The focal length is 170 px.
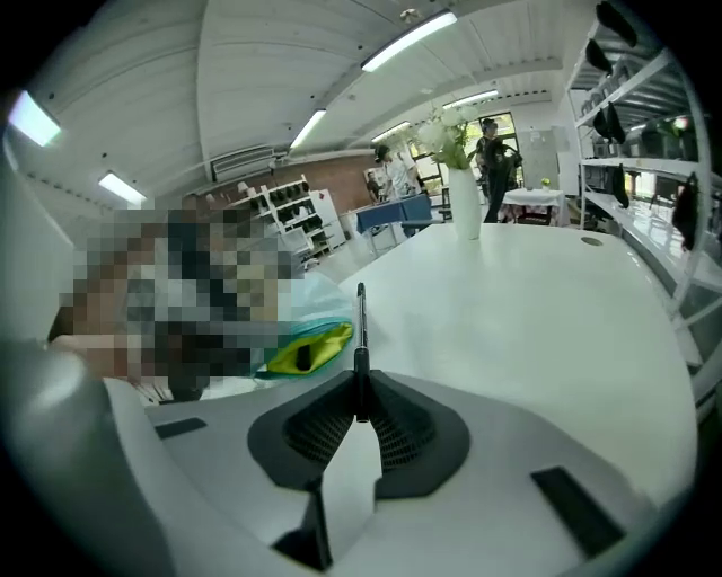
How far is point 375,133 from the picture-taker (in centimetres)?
383.5

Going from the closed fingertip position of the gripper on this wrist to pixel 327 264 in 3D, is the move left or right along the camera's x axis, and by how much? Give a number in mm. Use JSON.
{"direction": "left", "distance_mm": 699}

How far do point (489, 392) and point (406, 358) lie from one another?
91 mm

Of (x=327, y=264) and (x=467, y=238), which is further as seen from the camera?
(x=327, y=264)

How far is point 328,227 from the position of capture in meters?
4.130

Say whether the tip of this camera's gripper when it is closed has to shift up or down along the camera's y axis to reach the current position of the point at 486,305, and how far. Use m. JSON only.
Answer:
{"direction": "up", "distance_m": 0.029}

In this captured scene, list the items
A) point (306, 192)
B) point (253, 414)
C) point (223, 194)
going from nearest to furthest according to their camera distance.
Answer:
point (253, 414) → point (223, 194) → point (306, 192)

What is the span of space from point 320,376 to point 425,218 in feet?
7.424

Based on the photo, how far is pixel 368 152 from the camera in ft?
15.403

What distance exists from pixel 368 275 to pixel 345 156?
545.7 centimetres

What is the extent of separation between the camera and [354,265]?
2.863 m

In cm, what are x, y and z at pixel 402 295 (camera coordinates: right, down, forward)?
(6.9, 1.3, 29.0)

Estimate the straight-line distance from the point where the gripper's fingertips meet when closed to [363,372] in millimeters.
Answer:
9

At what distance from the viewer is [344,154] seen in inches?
166.47

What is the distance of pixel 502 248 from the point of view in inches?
12.06

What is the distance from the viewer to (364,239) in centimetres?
435.5

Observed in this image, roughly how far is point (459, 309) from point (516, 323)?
0.245 feet

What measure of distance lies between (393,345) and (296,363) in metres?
0.122

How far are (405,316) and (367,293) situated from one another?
0.361 feet

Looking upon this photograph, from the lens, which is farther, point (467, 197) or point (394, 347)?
point (467, 197)

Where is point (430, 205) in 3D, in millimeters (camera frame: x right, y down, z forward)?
(913, -1112, 2071)

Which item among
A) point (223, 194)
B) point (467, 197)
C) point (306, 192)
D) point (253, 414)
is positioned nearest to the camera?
point (253, 414)

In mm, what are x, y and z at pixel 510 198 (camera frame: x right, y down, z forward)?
(1661, -1007, 1426)

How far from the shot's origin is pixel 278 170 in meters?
3.333

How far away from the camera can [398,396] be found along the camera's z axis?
77 millimetres

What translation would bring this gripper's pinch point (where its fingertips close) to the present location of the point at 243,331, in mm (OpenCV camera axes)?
(-118, -7, 50)
